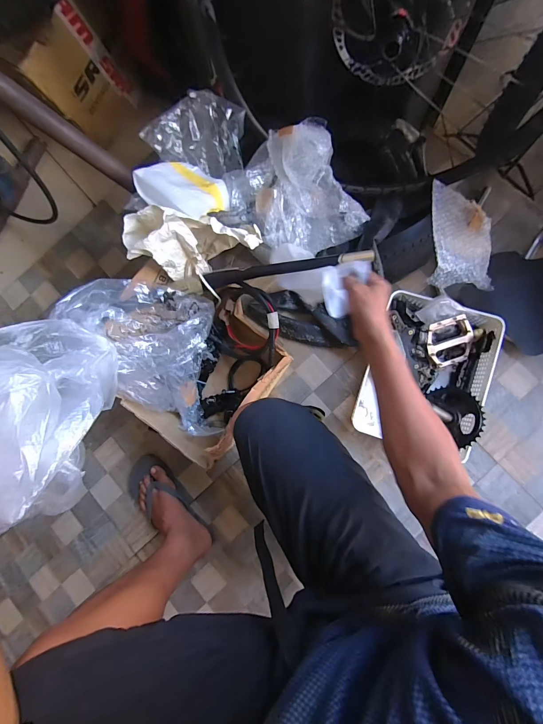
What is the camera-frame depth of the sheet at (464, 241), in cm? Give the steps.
Edges: (440, 182), (440, 290)
True size across the view ≈ 23.1 cm
Apparent size = 290 − 182 = 108 px
Focal length ≈ 320 px
Depth = focal length × true size ÷ apparent size = 320 × 23.1 ÷ 108 = 68.4 cm
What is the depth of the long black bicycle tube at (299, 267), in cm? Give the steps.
Edges: (206, 283), (374, 252)
True size across the view ≈ 33.4 cm
Apparent size = √((374 − 206)² + (283 − 252)²) = 171 px
Depth = focal length × true size ÷ apparent size = 320 × 33.4 ÷ 171 = 62.5 cm
